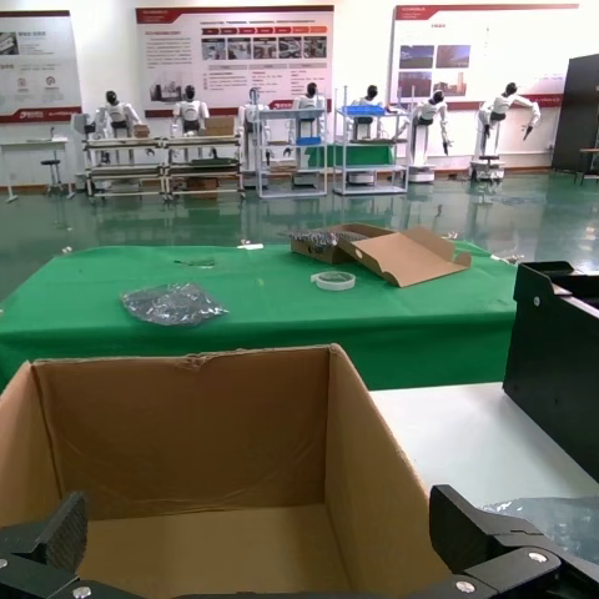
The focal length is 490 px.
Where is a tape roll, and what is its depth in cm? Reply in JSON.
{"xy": [332, 280], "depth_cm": 109.2}
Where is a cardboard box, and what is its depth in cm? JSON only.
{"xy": [412, 256], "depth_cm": 116.9}
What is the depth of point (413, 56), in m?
6.688
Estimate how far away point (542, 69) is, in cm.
684.6
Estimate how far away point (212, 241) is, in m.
4.545
